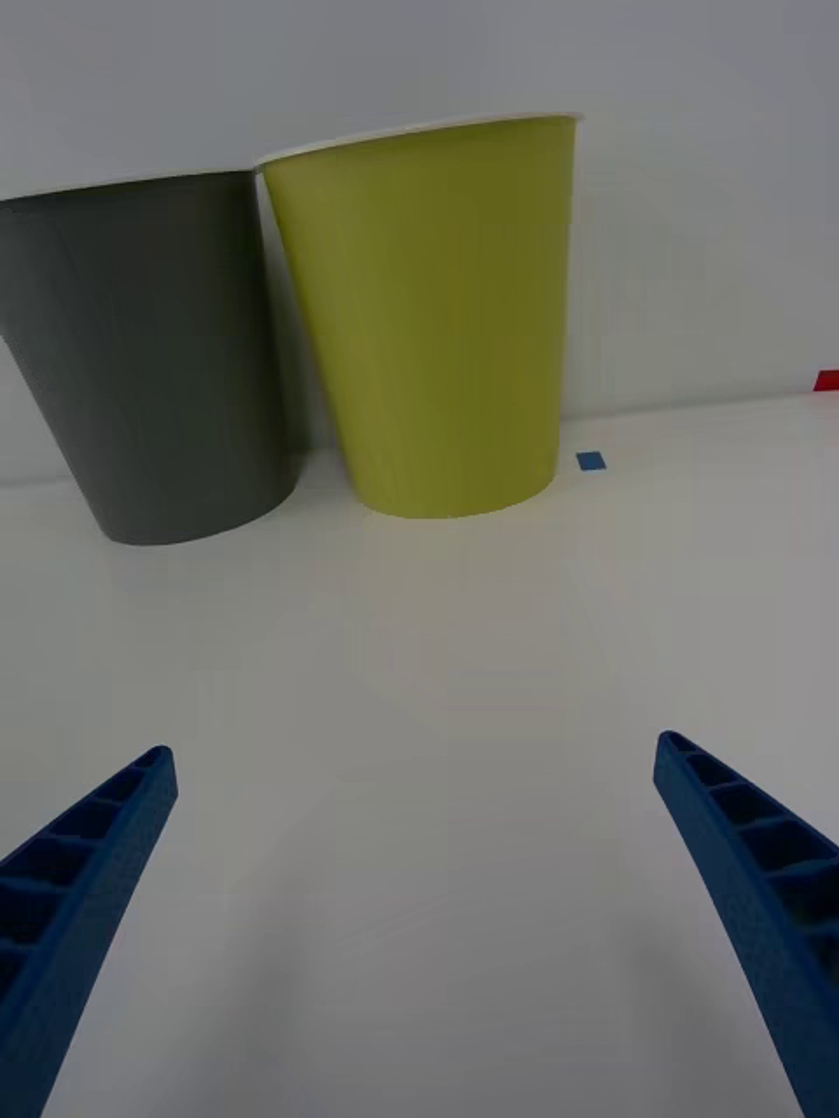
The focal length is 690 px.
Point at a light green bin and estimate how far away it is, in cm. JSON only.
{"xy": [443, 324], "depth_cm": 39.9}
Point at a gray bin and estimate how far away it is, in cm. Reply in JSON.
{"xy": [158, 369], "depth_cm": 42.7}
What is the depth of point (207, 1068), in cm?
18.5
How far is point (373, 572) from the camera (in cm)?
41.9
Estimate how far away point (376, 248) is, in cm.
37.9
